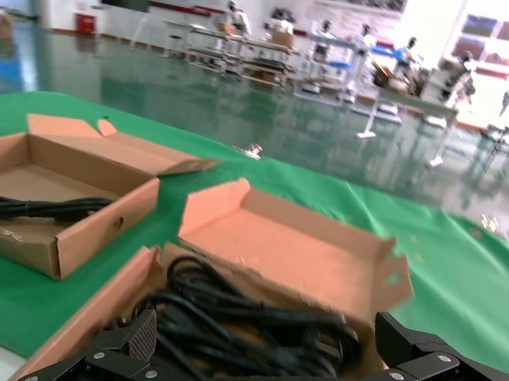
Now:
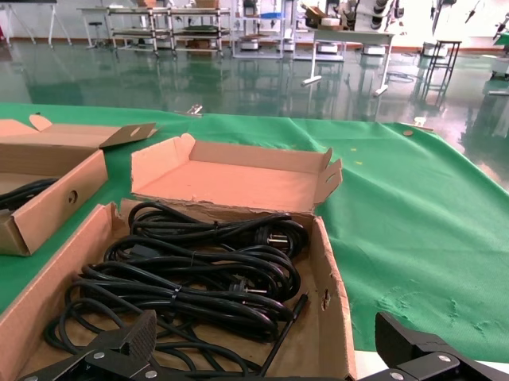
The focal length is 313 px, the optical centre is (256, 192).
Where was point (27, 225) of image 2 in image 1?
[67, 249]
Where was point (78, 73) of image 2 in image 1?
[147, 77]
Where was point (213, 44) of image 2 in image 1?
[277, 79]
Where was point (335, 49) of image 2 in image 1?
[394, 110]
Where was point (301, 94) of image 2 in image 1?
[351, 146]
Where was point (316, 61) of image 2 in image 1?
[374, 118]
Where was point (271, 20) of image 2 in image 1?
[338, 69]
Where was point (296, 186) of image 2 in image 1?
[351, 274]
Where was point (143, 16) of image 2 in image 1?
[220, 39]
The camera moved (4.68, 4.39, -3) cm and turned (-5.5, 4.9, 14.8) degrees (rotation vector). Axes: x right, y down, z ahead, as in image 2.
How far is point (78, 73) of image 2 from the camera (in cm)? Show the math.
Same point in image 1: (147, 77)
Lens distortion: small
Corrected for the turn = (147, 77) rotated by (5.5, -4.9, -14.8) degrees = (79, 75)
Shift in y = 75 - 73 = 2 px, too small to triangulate
Depth ≈ 394.1 cm
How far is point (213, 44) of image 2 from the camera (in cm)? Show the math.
Same point in image 1: (277, 79)
Lens distortion: small
Corrected for the turn = (277, 79) rotated by (5.5, -4.9, -14.8) degrees = (216, 46)
Shift in x = 216 - 213 = 3 px, too small to triangulate
Depth ≈ 485.8 cm
